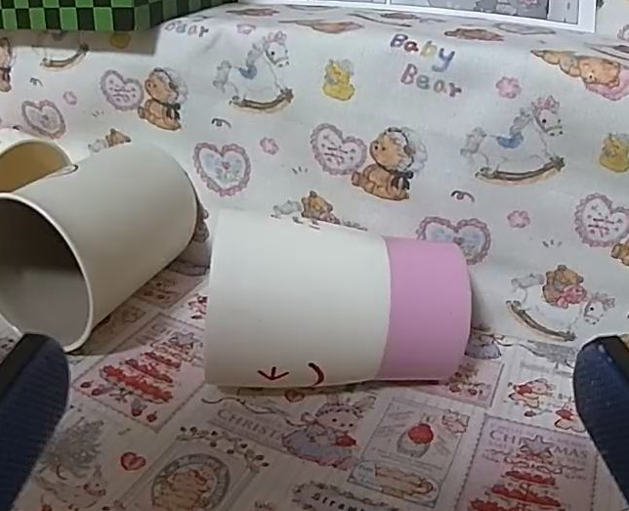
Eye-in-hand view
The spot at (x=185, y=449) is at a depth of 9.0in.
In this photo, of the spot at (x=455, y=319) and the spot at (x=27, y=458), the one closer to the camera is the spot at (x=27, y=458).
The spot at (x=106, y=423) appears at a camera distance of 9.4in.
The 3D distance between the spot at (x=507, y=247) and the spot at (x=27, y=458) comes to 9.4in.
